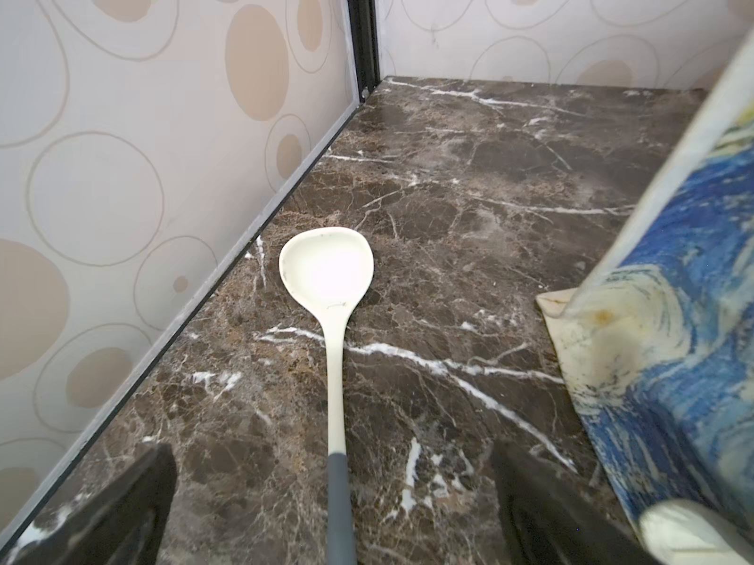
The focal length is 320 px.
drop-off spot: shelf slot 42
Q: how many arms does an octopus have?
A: eight arms
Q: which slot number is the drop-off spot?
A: slot 42
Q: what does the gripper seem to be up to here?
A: it looks like it's getting ready to pick up the long-handled spoon.
Q: How far off are the gripper fingertips from the white spoon at (326,266)? Give it in mm.
A: about 186 mm
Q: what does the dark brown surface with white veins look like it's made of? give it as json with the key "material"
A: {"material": "marble"}
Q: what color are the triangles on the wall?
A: the wall has circles and ovals on it, not triangles, and the filled ones are beige.
